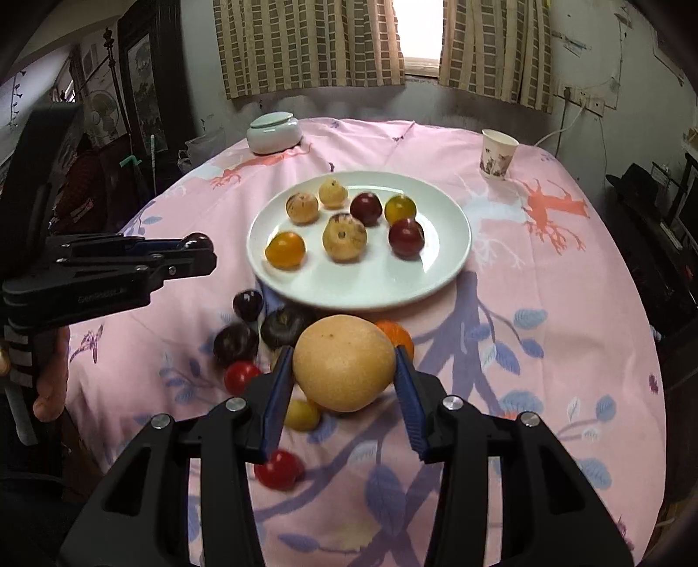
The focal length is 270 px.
Tell me: the large tan pear at (345,362) or the yellow fruit at (302,415), which is nearer the camera? Answer: The large tan pear.
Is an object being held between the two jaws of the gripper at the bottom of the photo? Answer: Yes, it is.
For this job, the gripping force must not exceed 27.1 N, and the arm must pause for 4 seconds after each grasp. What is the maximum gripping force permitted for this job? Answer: 27.1 N
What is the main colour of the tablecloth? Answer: The tablecloth is mainly pink.
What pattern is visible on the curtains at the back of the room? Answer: The curtains bear a pattern of vertical stripes composed of small blocks.
What distance separates the plum at (197,240) from the surface at (220,316) (meters)? Answer: Approx. 0.112 meters.
Please report the distance between the lens and the plum at (197,240). Use meters. Answer: Approx. 0.168 meters.
